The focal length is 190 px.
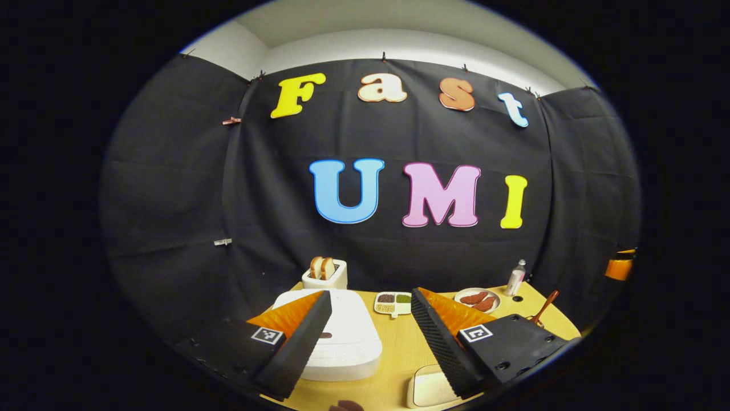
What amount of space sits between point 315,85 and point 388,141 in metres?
0.53

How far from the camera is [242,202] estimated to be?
0.80m

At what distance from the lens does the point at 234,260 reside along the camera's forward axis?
0.78 metres

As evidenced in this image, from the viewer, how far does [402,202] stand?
75.0 centimetres

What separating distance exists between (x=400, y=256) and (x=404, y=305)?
9.91 inches

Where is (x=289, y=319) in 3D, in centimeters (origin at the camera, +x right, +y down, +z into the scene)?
(-4.8, 8.0, 8.8)

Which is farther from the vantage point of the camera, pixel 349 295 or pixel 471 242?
pixel 471 242

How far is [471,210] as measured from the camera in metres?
0.70

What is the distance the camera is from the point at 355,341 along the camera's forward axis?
28.6 centimetres

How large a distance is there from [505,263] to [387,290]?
2.048 feet

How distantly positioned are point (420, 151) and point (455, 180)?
205 millimetres

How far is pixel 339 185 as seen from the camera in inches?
29.93

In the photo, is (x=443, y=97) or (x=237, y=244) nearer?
(x=443, y=97)

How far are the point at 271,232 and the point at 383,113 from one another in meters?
0.83

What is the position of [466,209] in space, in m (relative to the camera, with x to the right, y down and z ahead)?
(0.440, 0.003, 0.706)

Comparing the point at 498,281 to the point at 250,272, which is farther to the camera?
the point at 250,272

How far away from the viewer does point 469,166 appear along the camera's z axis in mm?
682

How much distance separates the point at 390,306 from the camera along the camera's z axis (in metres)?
0.59

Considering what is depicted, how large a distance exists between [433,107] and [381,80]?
297 millimetres

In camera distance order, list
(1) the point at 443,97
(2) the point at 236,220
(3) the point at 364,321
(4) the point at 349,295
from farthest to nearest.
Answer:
1. (2) the point at 236,220
2. (1) the point at 443,97
3. (4) the point at 349,295
4. (3) the point at 364,321

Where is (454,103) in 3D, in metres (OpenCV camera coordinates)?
(0.427, -0.565, 0.654)

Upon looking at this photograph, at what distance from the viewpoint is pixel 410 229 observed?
2.484ft

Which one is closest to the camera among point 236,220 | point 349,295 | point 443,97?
point 349,295
